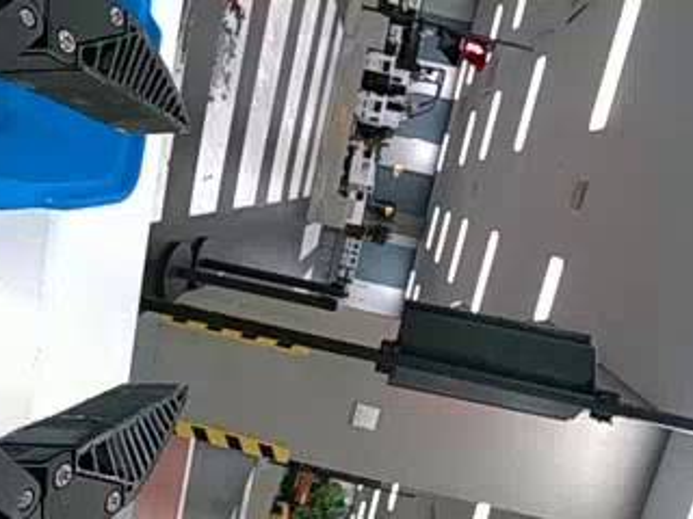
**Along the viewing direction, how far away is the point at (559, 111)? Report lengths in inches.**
189.6 inches

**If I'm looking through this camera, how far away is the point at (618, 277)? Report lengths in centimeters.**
305.5 centimeters

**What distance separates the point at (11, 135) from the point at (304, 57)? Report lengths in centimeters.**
414.2 centimeters

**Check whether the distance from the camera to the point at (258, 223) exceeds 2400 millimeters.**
yes

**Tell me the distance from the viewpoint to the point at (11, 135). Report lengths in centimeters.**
27.3 centimeters

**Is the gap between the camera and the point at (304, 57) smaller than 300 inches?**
yes

